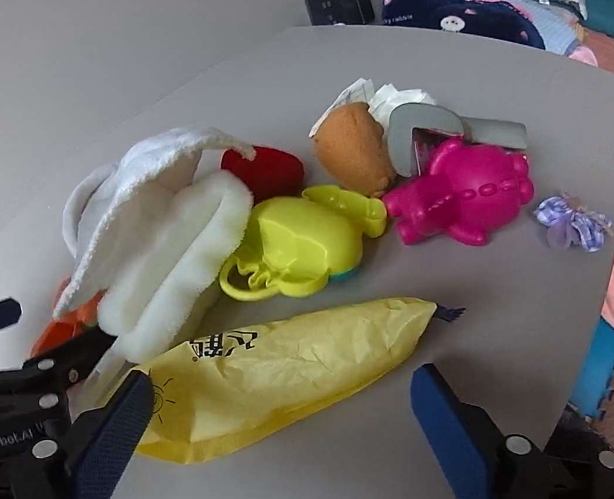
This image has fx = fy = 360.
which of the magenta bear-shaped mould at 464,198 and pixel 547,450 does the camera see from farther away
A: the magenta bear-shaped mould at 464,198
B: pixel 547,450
A
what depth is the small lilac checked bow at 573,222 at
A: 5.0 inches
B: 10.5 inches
A
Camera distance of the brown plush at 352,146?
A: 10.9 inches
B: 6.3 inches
B
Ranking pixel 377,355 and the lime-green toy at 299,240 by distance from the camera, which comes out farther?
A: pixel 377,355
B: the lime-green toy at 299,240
B
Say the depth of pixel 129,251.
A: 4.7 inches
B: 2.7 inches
A
